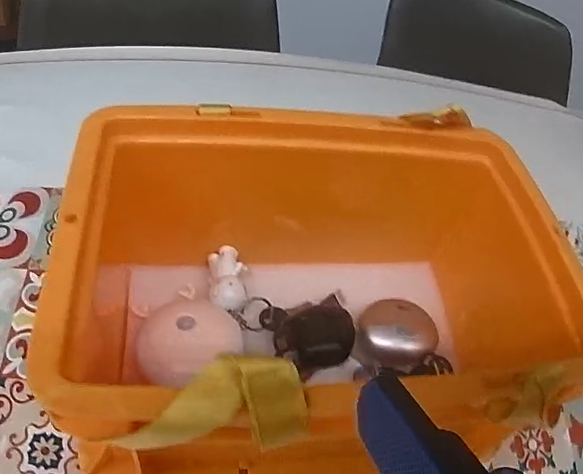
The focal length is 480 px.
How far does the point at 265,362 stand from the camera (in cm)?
16.6

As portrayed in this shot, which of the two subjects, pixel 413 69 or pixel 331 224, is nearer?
pixel 331 224

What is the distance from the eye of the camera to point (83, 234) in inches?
8.18

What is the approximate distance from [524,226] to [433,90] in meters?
0.44

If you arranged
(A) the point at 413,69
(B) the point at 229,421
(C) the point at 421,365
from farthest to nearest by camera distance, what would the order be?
(A) the point at 413,69 > (C) the point at 421,365 > (B) the point at 229,421

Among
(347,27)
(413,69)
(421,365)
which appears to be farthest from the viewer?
(347,27)

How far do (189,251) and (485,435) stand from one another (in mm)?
249

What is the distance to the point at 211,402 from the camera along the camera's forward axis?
0.16m

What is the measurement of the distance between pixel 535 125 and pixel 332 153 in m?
0.54

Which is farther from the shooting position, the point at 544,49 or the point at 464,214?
the point at 544,49

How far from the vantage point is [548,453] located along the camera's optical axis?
330mm

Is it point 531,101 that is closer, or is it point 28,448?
point 28,448

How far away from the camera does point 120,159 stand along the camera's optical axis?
27.9cm

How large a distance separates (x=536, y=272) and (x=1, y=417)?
36.2cm

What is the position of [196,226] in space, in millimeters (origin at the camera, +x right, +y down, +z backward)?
(-67, -7, -336)

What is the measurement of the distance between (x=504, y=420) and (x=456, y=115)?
193mm

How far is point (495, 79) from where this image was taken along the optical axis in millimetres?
745

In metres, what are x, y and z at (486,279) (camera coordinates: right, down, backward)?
(0.145, 0.029, -0.333)

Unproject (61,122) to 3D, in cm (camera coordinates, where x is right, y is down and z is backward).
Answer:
(-25.0, -13.1, -48.2)

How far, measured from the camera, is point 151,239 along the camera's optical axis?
34.0 cm

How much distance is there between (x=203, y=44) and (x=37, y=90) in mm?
244

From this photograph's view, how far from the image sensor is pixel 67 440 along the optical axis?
0.881 feet

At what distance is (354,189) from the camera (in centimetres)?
33.5
